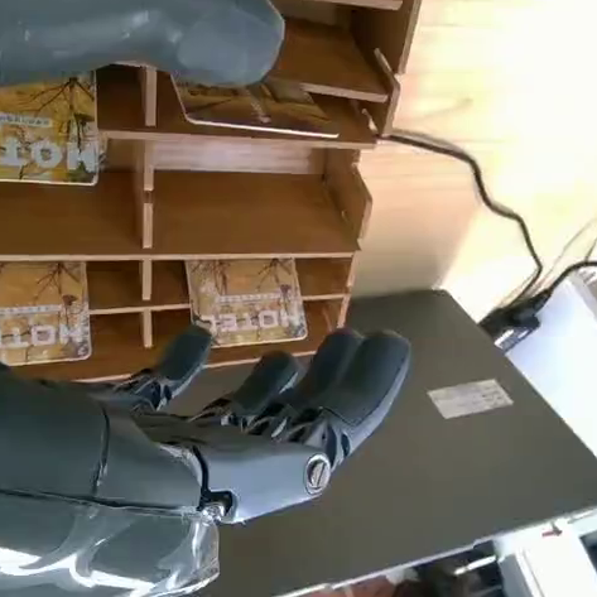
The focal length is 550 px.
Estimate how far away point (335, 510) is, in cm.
35.0
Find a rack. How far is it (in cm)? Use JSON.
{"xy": [208, 192], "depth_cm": 26.3}
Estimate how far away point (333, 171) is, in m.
0.282
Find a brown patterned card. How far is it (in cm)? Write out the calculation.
Position in the image: (242, 290)
Opposite edges: (192, 305), (301, 295)
Size in pixels = √((301 - 192)² + (305 - 295)²) = 109 px
Real size ≈ 5.3 cm
Distance = focal length × real size / size in pixels = 550 × 5.3 / 109 = 26.7 cm
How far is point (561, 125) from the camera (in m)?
0.396
